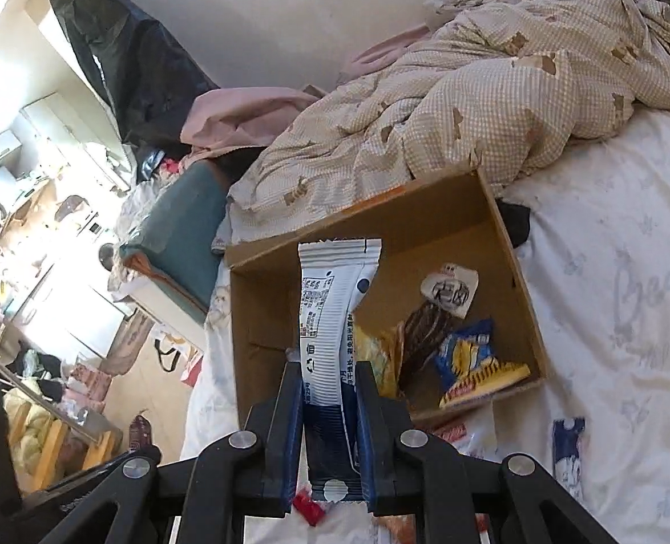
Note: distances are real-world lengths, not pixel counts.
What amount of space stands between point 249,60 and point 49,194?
7.644ft

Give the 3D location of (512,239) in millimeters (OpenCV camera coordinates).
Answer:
(213, -41, 385)

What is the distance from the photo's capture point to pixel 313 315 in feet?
0.380

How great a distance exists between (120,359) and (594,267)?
2.685 metres

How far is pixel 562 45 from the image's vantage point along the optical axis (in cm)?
39.4

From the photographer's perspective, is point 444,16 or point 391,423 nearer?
point 391,423

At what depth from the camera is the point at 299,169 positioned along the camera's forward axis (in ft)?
2.485

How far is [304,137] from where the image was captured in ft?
2.539

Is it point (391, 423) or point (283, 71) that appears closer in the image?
point (391, 423)

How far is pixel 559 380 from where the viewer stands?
0.252 meters

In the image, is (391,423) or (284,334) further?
(284,334)

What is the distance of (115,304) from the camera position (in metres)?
2.552

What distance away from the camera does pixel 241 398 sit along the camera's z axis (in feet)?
1.076

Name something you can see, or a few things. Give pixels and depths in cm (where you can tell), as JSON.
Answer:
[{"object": "blue cartoon pack", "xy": [474, 361], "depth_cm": 26.1}, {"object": "white-and-navy sachet", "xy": [334, 315], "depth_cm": 11.3}, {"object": "dark striped pack", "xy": [428, 327], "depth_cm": 33.5}, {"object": "bed sheet", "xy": [657, 361]}, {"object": "box", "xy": [520, 270]}]

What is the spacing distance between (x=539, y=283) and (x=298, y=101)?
1075 mm

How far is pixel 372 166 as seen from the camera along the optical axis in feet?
1.982

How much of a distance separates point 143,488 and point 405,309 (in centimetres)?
33.9

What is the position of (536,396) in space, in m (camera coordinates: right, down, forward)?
(0.180, 0.109, 0.262)
